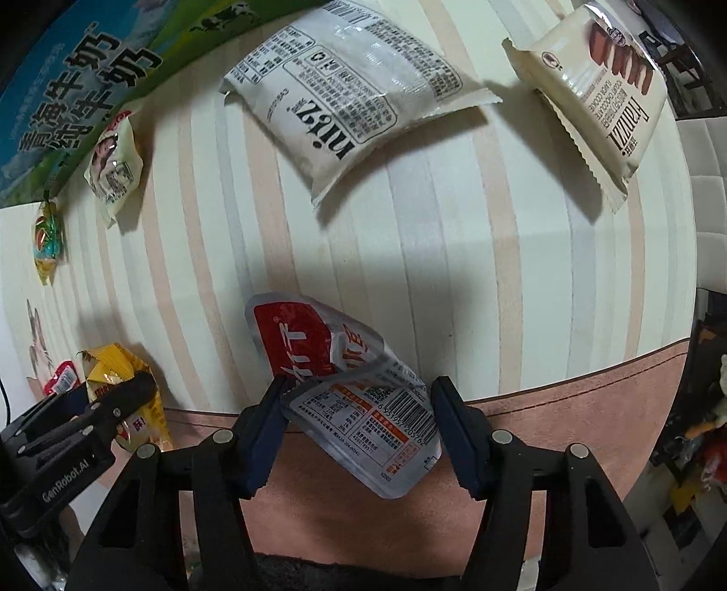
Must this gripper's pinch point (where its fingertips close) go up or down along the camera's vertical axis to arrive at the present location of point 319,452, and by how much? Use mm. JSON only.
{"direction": "down", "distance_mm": 50}

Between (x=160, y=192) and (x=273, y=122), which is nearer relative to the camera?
(x=273, y=122)

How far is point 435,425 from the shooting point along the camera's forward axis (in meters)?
0.110

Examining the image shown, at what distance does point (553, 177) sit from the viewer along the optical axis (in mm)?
90

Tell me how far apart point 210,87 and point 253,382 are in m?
0.168

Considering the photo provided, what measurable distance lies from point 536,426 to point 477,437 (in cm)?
8.3

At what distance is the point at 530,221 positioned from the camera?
9.8 centimetres

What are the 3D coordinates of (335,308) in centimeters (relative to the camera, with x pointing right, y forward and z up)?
(-1.2, 12.2, 0.0)

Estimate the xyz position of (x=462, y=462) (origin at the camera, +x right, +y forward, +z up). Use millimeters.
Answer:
(30, 71, -46)

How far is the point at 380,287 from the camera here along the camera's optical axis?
0.117 meters

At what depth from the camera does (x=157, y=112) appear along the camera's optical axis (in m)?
0.108

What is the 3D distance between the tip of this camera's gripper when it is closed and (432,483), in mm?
88

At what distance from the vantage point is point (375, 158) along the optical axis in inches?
4.05

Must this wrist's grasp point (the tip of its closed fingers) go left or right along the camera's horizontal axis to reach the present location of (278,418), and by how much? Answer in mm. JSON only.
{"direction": "left", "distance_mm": 32}

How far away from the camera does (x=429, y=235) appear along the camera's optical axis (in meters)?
0.108

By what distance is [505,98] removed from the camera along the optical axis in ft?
0.271

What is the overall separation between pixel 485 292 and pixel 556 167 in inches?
2.61

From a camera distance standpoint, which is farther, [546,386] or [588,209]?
[546,386]

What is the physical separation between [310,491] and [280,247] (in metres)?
0.162

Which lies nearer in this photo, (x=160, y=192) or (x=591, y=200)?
(x=591, y=200)

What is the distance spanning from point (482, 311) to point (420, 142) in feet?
0.246

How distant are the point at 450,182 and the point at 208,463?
125 millimetres

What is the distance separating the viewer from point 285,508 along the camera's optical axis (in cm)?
17.7

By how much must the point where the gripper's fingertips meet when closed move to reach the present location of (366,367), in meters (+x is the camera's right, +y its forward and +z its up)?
(0.000, -0.022, 0.013)

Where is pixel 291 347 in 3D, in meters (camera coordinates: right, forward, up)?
(-0.031, 0.120, -0.018)
